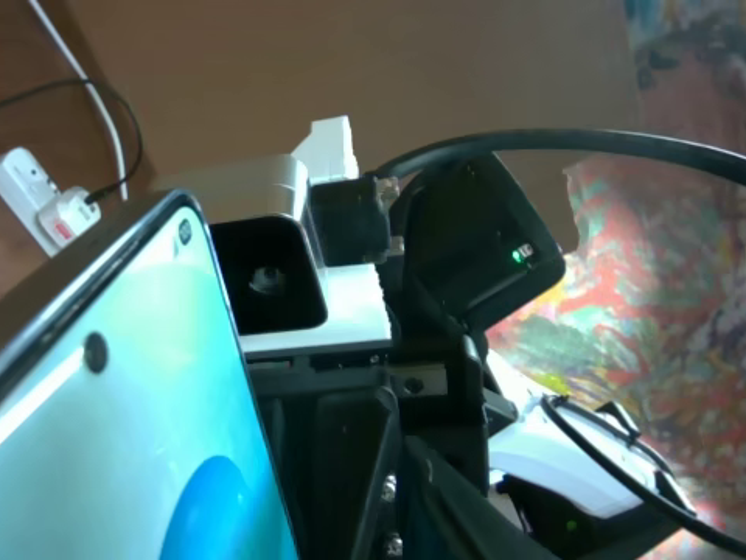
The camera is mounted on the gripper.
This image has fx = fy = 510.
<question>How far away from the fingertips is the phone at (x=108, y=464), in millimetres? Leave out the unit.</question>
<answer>51</answer>
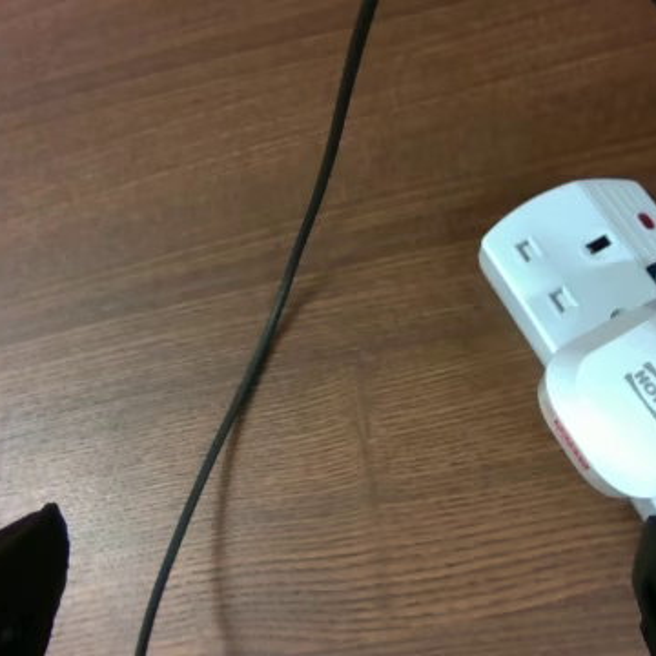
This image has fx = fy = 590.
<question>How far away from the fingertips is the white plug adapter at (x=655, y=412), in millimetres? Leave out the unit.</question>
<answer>109</answer>
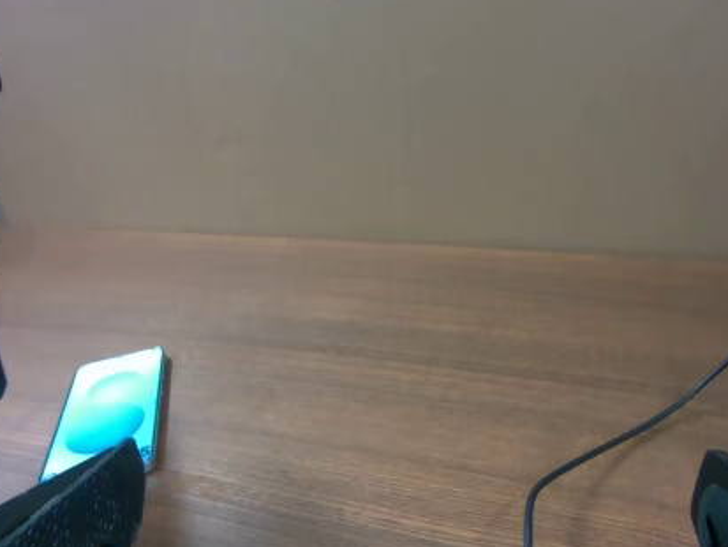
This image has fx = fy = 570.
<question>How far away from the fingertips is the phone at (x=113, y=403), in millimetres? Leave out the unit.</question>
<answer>391</answer>
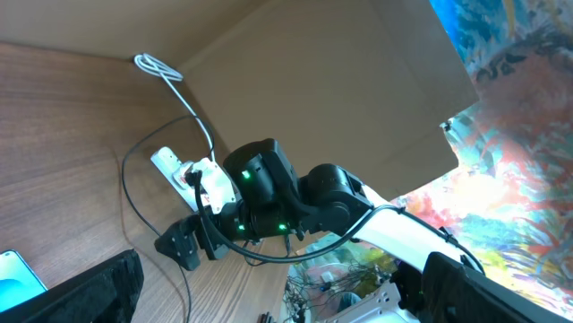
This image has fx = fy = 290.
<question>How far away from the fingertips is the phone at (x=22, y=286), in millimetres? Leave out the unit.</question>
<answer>402</answer>
